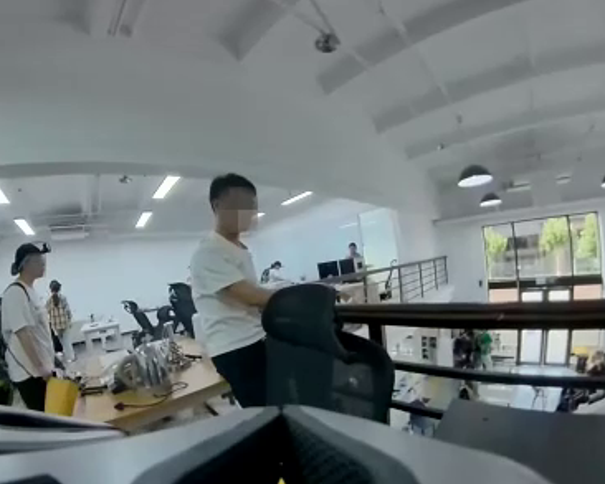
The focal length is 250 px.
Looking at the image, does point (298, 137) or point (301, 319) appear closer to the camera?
point (301, 319)

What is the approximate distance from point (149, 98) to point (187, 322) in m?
2.064

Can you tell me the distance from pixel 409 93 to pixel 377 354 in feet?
14.160

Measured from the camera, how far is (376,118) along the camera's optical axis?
4230 mm

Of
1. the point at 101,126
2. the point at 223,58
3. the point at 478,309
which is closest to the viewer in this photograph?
the point at 478,309

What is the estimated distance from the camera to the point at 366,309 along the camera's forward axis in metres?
0.930

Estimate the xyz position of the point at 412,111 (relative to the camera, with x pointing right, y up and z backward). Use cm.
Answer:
(181.3, 219.1, -388.7)

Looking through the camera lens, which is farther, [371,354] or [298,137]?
[298,137]

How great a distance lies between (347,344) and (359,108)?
4.239m

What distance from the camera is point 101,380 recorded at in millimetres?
898

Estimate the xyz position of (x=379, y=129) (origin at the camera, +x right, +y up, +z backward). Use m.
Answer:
(1.352, 1.996, -4.281)

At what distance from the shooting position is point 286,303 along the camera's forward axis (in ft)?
2.205

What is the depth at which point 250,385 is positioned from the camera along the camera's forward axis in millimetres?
892

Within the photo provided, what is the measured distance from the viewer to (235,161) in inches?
95.69

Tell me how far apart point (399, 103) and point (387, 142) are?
3.273ft

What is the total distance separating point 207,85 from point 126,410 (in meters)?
2.780

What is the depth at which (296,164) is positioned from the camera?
120.74 inches

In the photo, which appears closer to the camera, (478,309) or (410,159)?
(478,309)

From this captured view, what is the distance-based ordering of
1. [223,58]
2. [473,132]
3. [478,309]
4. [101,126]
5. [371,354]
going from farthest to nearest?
[473,132], [223,58], [101,126], [478,309], [371,354]

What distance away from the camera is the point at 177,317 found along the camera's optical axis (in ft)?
7.000

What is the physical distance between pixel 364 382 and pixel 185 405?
2.474 ft

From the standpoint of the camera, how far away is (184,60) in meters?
2.123

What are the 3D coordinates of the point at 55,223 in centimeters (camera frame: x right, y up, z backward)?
(-548.8, 63.8, -419.3)
